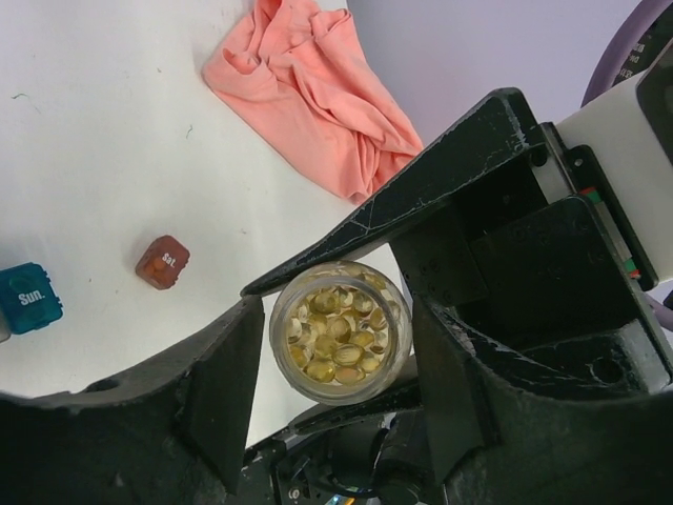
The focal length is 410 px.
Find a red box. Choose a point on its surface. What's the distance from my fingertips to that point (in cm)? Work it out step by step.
Where the fingertips would meet: pixel (336, 304), depth ≈ 14.9 cm
Red box: pixel (160, 267), depth ≈ 32.0 cm
Ahead = object depth − fingertip depth = 32.0 − 14.9 = 17.1 cm
Right of the fingertips ≈ -14.1 cm
Down from the fingertips ≈ -0.7 cm
Straight-line distance = √(ahead² + right² + down²) = √(17.1² + (-14.1)² + (-0.7)²) = 22.2 cm
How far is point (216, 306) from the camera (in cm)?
38.1
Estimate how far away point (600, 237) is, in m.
0.118
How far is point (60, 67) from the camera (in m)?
0.308
